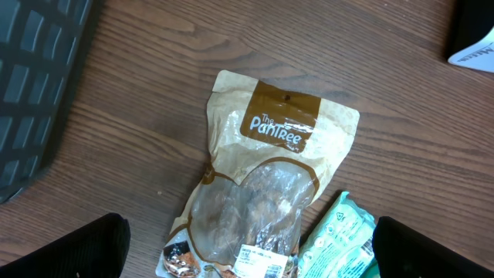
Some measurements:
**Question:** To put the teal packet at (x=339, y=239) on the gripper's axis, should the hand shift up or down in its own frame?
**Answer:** down

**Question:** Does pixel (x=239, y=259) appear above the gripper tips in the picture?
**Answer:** no

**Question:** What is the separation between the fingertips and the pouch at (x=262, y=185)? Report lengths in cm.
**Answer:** 15.2

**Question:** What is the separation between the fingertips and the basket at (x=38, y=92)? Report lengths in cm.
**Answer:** 20.1

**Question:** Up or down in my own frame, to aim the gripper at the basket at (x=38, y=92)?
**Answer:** up

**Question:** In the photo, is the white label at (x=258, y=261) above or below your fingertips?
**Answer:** below

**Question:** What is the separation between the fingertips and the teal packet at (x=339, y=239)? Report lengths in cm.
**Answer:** 21.5

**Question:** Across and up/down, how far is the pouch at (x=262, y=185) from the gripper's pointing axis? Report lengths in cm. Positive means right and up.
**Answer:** 1.5, -7.6

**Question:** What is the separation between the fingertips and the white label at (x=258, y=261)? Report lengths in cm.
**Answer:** 17.6

